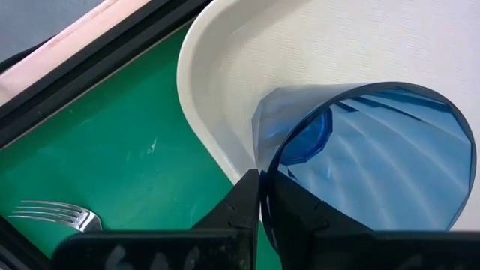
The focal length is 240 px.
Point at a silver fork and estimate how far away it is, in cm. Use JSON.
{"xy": [65, 214], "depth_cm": 22.5}
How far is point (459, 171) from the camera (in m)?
0.123
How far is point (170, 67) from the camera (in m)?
0.191
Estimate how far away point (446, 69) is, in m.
0.199
